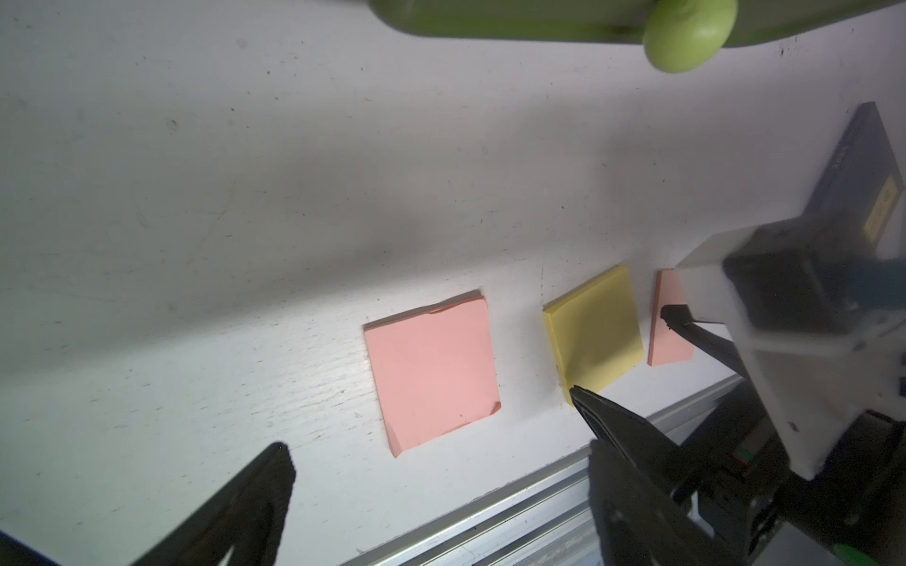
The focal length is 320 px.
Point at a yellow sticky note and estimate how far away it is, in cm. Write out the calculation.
Position in the image: (592, 317)
Endpoints: (583, 284), (610, 383)
Span in the image = sqrt((610 - 583)**2 + (383 - 284)**2) = 103 px
Physical span ~ 8.3 cm
Distance = focal length * physical span / span in the image = 320 * 8.3 / 103 = 25.8 cm
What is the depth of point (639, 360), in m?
0.266
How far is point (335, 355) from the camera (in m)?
0.179
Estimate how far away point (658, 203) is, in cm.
24.9
